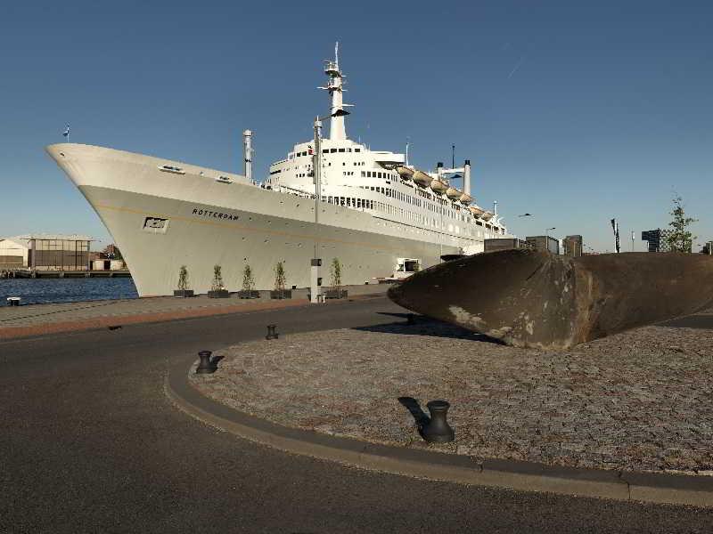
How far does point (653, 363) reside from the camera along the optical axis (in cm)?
895

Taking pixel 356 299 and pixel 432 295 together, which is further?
pixel 356 299

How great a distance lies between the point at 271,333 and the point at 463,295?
5.44m

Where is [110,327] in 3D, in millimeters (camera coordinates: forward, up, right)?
(15719, -2077, -8382)

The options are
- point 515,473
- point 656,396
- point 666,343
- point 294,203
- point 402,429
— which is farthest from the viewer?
point 294,203

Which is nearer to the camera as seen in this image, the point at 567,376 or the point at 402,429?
the point at 402,429

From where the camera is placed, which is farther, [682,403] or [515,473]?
[682,403]

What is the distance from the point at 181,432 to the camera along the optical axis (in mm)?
5578

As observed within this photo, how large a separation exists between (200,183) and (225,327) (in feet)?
48.8

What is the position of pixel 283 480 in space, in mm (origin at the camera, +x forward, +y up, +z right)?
(4250, -1963, -668)

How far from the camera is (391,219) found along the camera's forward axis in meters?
47.5

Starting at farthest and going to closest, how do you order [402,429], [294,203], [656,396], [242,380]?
[294,203], [242,380], [656,396], [402,429]

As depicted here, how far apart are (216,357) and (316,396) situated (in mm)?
3072

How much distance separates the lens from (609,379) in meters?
7.59

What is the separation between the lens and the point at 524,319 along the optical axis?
31.2 feet

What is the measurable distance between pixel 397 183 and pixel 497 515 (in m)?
47.2

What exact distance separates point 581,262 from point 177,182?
77.9 ft

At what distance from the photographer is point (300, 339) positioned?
12.2 meters

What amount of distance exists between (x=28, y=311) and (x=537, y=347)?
22.5m

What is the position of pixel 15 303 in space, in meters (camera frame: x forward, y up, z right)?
(24.47, -1.96, -18.05)

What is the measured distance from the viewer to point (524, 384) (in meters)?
7.31

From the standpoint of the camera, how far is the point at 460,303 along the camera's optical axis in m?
9.28

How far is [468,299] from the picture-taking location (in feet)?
30.2
